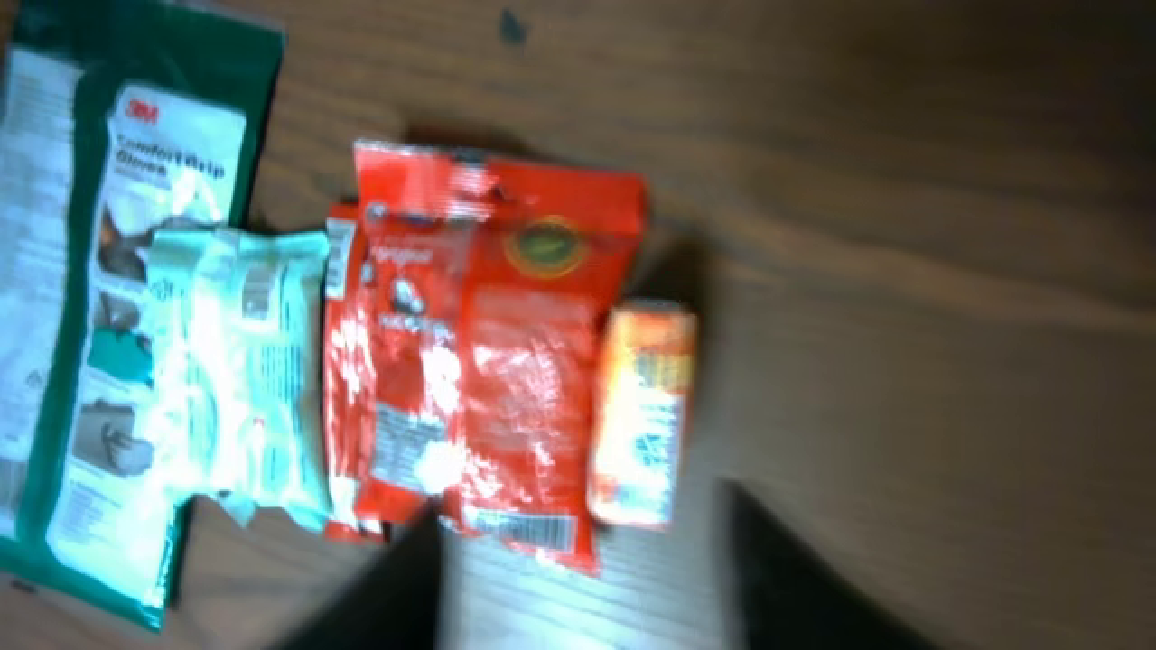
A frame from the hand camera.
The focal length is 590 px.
### If the photo were rotated 180 degrees, which side of the orange pack @ <503, 235> would the packet @ <235, 280> be on, left or right?
a: left
b: right
b

### If the image were flipped so that left becomes right, which side of the packet @ <235, 280> would the orange pack @ <503, 235> be on, right or left?
a: left
b: right
a

